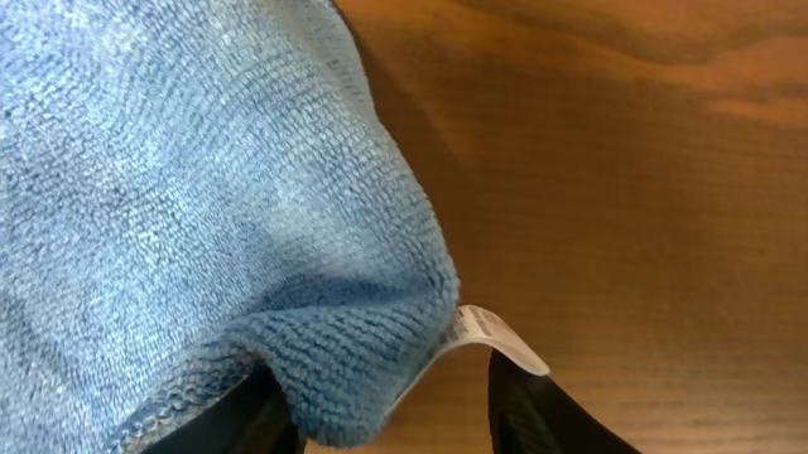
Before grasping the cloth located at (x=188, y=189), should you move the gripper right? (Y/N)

N.

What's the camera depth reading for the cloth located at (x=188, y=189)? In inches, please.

4.5 inches.

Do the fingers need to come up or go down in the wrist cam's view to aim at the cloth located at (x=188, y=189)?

Up.

